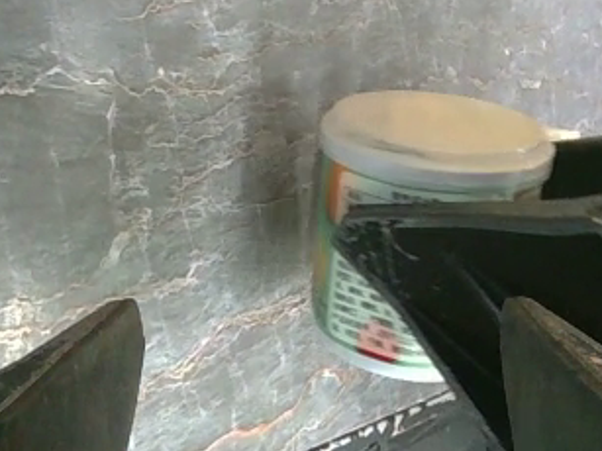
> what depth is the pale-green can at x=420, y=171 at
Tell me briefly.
19.8 cm from the camera.
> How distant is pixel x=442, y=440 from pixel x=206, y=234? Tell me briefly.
Estimated: 24.3 cm.
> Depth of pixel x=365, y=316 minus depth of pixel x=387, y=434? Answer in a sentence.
I'd say -14.2 cm.
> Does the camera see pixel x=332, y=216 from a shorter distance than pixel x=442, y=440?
yes
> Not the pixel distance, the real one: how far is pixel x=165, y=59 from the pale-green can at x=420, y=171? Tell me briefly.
7.6 cm
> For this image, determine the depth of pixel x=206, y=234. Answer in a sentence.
Pixel x=206, y=234 sits about 23.7 cm away.
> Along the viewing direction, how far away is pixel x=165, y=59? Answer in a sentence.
The depth is 21.1 cm.
